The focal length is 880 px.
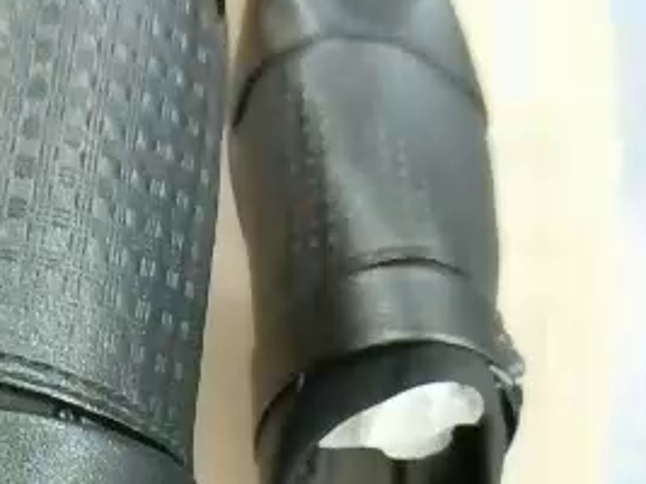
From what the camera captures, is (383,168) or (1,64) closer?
(1,64)

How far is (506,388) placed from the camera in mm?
231

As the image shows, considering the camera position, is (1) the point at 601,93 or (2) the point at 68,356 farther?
(1) the point at 601,93

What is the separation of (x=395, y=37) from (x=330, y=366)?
0.112 m

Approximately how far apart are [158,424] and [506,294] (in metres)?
0.232

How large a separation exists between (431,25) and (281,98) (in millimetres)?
57

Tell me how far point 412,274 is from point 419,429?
0.046m

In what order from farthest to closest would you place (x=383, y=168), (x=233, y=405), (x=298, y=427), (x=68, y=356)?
(x=233, y=405) → (x=383, y=168) → (x=298, y=427) → (x=68, y=356)

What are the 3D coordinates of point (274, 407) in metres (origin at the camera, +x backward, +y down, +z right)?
(-0.234, 0.044, -0.013)

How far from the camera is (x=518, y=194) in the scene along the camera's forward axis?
32.0cm

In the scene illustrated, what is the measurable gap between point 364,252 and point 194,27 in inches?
4.71

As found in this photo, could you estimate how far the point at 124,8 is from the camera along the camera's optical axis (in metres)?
0.112

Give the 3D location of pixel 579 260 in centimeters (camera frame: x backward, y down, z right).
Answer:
(-32.4, 0.4, 9.7)

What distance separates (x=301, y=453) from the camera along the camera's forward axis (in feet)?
0.715

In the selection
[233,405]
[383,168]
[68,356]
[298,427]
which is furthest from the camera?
[233,405]

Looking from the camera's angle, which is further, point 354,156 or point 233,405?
point 233,405

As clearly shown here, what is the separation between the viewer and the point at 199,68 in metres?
0.121

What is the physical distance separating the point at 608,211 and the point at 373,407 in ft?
0.517

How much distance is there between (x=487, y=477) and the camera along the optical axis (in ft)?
0.788

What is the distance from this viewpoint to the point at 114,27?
0.110m

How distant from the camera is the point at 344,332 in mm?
220

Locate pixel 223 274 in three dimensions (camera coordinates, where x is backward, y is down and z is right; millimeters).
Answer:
(-304, 11, -34)

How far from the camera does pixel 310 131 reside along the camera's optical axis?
0.257 meters
